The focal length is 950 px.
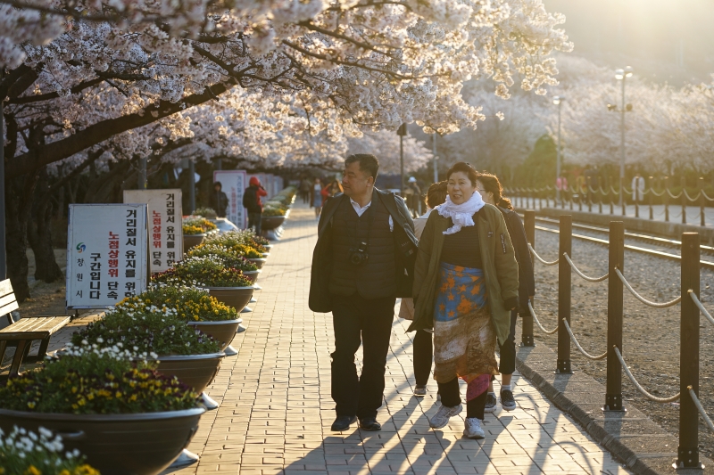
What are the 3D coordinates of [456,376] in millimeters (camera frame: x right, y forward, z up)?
(691, 6574, -967)

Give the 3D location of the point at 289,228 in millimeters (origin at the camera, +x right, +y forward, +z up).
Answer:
(-2601, 36531, 344)

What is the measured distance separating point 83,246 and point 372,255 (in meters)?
5.95

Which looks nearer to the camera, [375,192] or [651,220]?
[375,192]

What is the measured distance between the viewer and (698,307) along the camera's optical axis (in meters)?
5.52

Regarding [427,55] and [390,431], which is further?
[427,55]

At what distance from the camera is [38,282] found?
19.8 meters

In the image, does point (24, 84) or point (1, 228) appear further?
point (24, 84)

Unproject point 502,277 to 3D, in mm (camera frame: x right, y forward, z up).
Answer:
(983, 6379, -271)

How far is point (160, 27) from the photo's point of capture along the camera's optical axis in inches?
269

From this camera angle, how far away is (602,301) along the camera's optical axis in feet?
49.8

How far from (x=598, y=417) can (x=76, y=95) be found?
1064cm

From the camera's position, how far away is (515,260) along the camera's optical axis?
6395 millimetres

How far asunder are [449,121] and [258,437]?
27.3 feet

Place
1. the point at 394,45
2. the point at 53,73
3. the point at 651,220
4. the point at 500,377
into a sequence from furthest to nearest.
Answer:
the point at 651,220 → the point at 53,73 → the point at 500,377 → the point at 394,45

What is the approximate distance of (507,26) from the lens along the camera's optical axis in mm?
13352

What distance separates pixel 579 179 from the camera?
164ft

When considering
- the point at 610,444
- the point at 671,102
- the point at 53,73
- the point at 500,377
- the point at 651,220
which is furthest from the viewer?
the point at 671,102

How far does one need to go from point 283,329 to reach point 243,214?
17.9 meters

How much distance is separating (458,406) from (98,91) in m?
10.2

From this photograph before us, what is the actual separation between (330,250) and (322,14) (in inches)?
68.9

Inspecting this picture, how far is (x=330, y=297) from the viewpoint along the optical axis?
22.0ft

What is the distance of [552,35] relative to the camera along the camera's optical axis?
13.2 m
